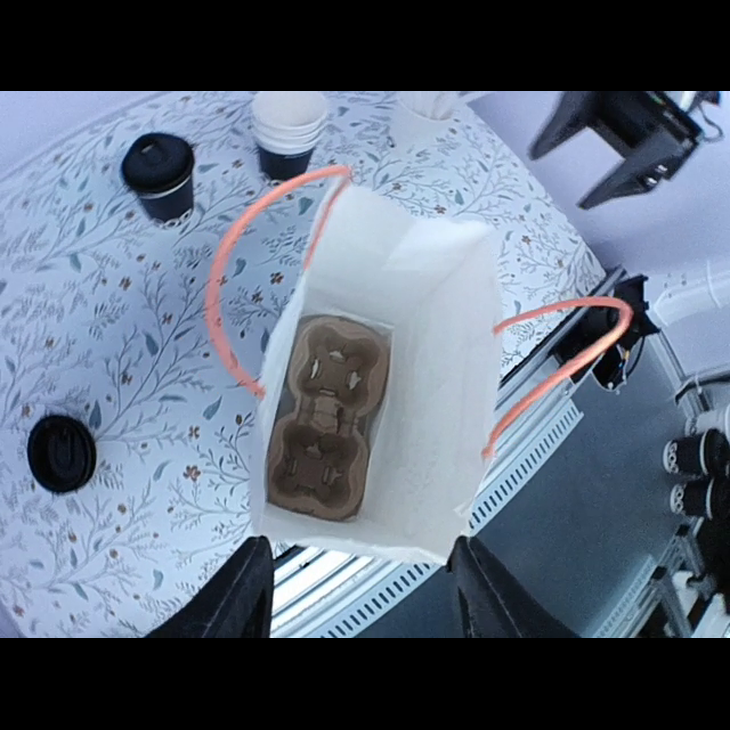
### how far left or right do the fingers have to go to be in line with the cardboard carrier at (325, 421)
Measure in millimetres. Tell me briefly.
I'd say 39 millimeters to the left.

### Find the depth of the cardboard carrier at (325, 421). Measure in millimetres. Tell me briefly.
398 millimeters from the camera.

